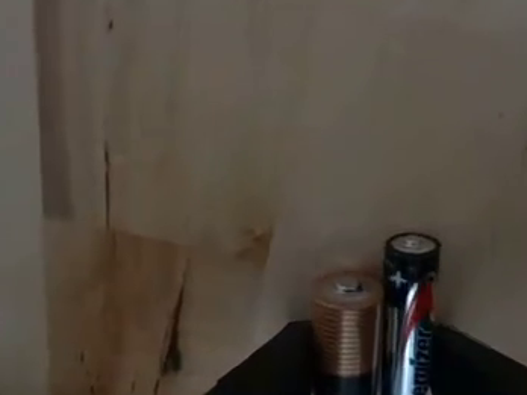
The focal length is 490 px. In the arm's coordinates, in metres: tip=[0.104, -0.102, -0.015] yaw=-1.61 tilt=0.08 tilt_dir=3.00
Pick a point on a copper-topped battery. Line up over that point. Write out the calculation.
Copper-topped battery: pixel (346, 377)
Where the gripper would land: (369, 342)
Offset right in the image ~ -0.006 m
Offset up in the image ~ 0.003 m
Image right, in the arm's axes = (cos(yaw), sin(yaw)) = (cos(-1.61), sin(-1.61)) = (-0.039, -0.999)
Image up, in the arm's axes = (-sin(yaw), cos(yaw)) = (0.999, -0.039)
Move = offset right * image right + offset up * image up = -0.006 * (-0.039, -0.999) + 0.003 * (0.999, -0.039) = (0.003, 0.006) m
New position = tip + move = (0.104, -0.102) + (0.003, 0.006) = (0.107, -0.096) m
Length of the move = sqrt(0.003**2 + 0.006**2) = 0.007 m
Lined up before the move (within 0.02 m)? 0.007 < 0.02, so yes
